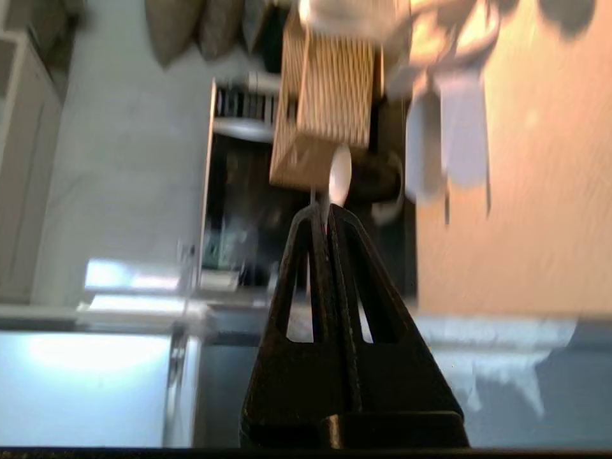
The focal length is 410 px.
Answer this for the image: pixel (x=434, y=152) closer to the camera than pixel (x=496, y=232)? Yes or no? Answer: no
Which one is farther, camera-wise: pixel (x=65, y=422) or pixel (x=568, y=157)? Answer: pixel (x=65, y=422)
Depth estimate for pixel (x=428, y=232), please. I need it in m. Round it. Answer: 0.61m
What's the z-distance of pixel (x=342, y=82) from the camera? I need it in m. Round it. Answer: 0.77m
